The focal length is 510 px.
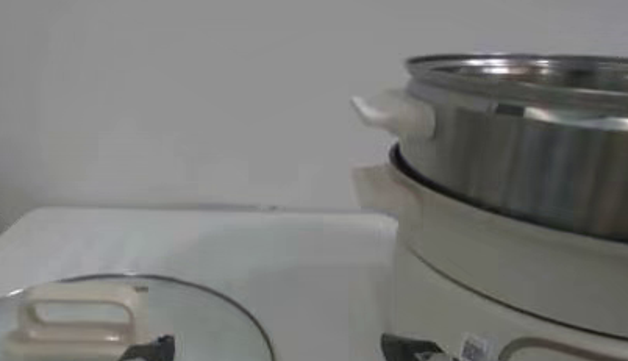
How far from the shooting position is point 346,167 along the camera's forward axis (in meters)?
0.693

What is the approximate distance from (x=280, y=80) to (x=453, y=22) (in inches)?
8.57

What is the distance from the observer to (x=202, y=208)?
2.257 ft

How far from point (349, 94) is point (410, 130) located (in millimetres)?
334

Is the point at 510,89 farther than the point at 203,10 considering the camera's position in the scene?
No

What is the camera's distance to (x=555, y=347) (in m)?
0.302

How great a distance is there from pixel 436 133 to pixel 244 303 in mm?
242

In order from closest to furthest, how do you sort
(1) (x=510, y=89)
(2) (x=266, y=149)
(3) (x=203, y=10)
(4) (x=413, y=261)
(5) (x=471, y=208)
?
(1) (x=510, y=89) → (5) (x=471, y=208) → (4) (x=413, y=261) → (3) (x=203, y=10) → (2) (x=266, y=149)

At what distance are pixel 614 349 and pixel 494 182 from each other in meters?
0.110

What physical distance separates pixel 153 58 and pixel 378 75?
11.02 inches

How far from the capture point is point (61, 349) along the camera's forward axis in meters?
0.340

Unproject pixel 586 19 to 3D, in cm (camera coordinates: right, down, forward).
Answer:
(32.1, -18.9, 66.8)

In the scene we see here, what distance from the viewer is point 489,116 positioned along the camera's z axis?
0.979 ft

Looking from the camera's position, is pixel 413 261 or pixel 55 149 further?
pixel 55 149

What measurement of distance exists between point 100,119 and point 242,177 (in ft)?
0.652

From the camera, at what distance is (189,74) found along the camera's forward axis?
2.098 ft

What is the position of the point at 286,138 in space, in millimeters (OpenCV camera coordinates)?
(-38, -54, 675)

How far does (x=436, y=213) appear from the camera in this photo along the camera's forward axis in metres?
0.335

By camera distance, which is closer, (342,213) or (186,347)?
(186,347)

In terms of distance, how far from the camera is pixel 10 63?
613 millimetres

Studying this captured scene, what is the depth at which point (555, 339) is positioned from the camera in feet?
0.988

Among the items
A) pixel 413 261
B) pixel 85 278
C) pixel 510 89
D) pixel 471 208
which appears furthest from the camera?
pixel 85 278

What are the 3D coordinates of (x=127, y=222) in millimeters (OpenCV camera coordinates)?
(-237, 53, 626)
